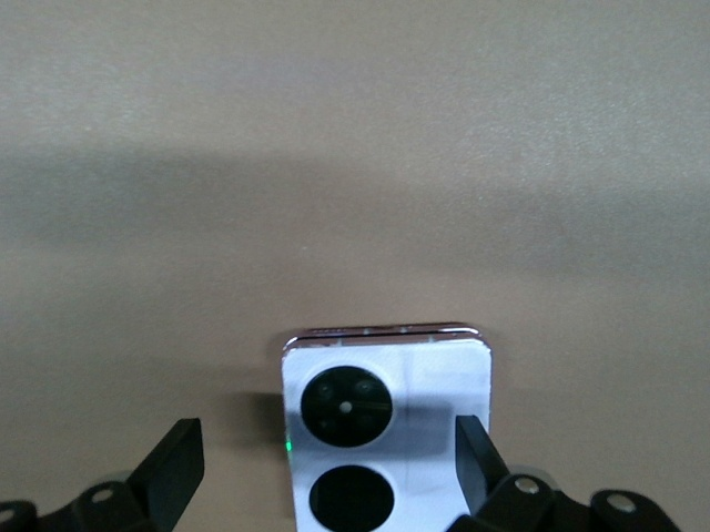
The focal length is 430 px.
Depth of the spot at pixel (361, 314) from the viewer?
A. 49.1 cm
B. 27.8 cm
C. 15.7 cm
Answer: C
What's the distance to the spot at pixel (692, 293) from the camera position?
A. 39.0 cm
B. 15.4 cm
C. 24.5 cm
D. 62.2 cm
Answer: B
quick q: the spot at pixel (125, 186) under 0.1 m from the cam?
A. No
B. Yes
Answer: A
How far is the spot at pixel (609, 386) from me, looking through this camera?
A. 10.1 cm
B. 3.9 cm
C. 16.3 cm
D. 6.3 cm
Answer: C
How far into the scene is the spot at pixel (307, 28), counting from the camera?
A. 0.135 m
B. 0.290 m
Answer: A
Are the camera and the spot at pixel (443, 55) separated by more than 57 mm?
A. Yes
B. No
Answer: A
